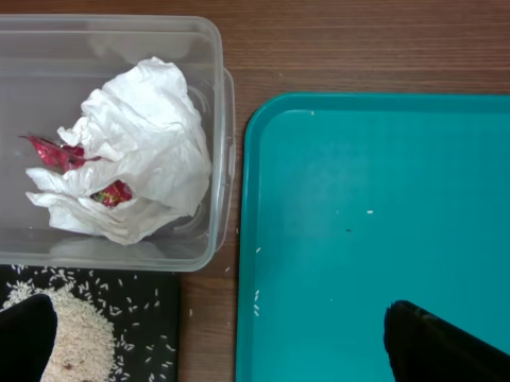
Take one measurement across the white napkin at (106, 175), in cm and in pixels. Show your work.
True size ≈ 16.0 cm
Edge pixels: (49, 211), (200, 117)
Size in the image = √((200 − 49)² + (211 − 117)²) = 178 px
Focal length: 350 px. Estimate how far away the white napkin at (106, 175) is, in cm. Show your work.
Depth = focal length × true size / size in the image = 350 × 16.0 / 178 = 31.5 cm
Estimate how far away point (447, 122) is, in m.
0.330
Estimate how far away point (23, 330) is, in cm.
8.0
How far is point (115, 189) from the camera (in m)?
0.293
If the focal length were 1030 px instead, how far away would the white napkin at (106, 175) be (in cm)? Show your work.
Depth = focal length × true size / size in the image = 1030 × 16.0 / 178 = 92.6 cm
